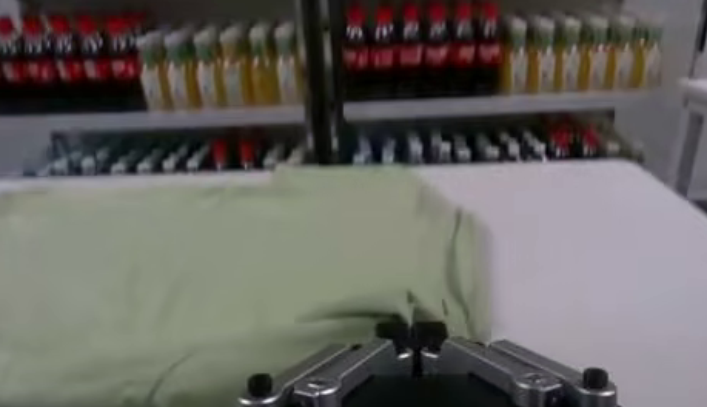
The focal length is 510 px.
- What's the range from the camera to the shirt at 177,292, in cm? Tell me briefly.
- Along the camera's viewing axis, the shirt at 177,292 is 44.8 cm out.
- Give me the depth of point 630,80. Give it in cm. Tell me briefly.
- Point 630,80 sits 133.2 cm from the camera.
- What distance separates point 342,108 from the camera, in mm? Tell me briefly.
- Point 342,108 is at a depth of 1367 mm.
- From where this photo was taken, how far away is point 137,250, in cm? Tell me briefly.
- The range from the camera to point 137,250 is 52.3 cm.
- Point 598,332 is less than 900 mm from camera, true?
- Yes
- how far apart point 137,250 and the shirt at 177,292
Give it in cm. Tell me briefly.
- The Euclidean distance from point 137,250 to the shirt at 177,292 measures 10.2 cm.
